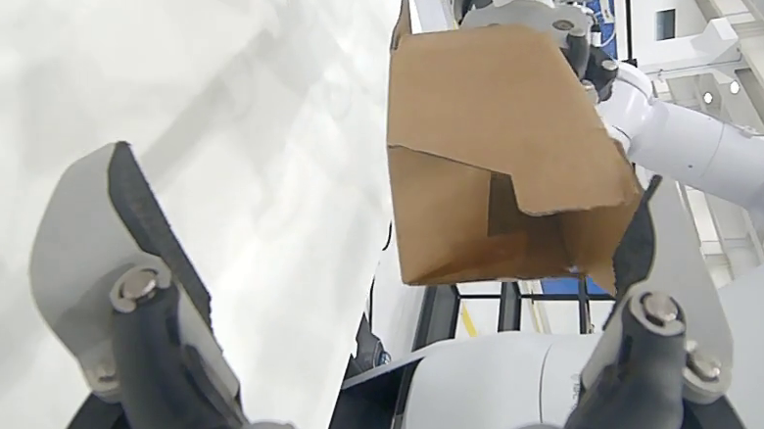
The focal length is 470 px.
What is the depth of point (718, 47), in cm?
519.5
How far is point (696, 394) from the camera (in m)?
0.078
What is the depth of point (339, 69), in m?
0.483
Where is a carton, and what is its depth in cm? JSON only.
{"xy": [495, 141], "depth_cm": 16.7}
